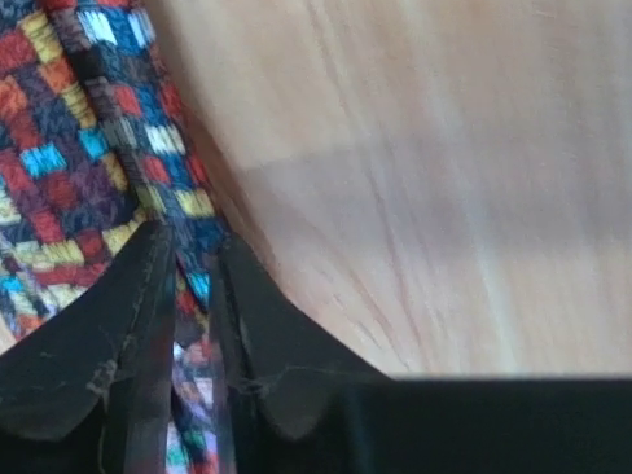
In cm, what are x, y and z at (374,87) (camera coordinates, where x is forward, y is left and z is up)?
(14.4, -1.0, 2.6)

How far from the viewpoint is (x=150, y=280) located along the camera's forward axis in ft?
0.372

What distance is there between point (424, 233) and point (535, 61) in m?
0.042

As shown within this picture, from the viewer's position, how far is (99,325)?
0.093 metres

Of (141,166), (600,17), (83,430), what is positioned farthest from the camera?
(141,166)

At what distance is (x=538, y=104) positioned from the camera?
0.142 meters

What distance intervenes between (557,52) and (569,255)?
0.144 feet

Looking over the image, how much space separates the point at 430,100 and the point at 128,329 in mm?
73

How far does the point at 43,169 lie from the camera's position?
0.504 feet

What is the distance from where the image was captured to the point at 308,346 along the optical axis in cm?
9.0

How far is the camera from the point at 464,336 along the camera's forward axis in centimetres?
18.3

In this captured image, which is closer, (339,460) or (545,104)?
(339,460)

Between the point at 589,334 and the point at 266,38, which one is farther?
the point at 589,334

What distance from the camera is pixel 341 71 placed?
0.143 meters

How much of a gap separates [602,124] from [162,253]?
0.245 ft

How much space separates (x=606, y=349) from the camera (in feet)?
0.588

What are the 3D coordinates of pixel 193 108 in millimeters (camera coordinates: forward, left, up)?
(153, 23, 24)

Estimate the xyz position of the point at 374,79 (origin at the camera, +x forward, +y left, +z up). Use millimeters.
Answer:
(143, -10, 27)

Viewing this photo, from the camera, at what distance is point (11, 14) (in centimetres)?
13.3

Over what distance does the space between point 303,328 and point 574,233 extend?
0.081 metres

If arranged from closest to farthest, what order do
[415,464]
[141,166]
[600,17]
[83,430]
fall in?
1. [415,464]
2. [83,430]
3. [600,17]
4. [141,166]

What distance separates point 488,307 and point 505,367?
1.8cm
